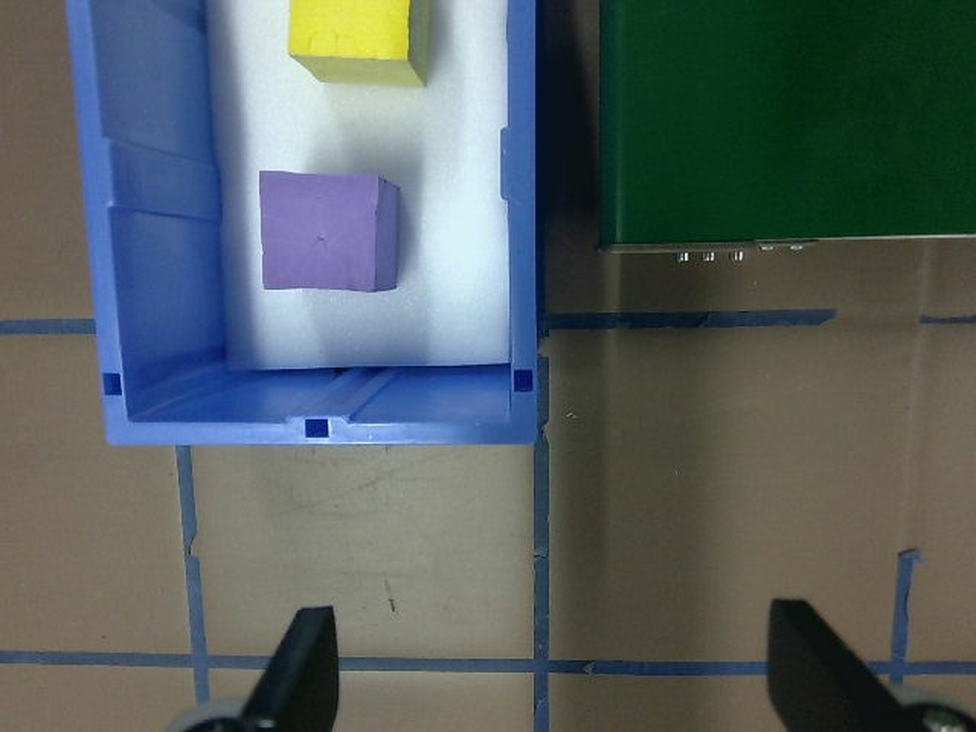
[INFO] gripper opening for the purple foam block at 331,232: 7.1 cm
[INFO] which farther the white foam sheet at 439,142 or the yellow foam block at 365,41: the white foam sheet
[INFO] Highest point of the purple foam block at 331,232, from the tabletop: 9.5 cm
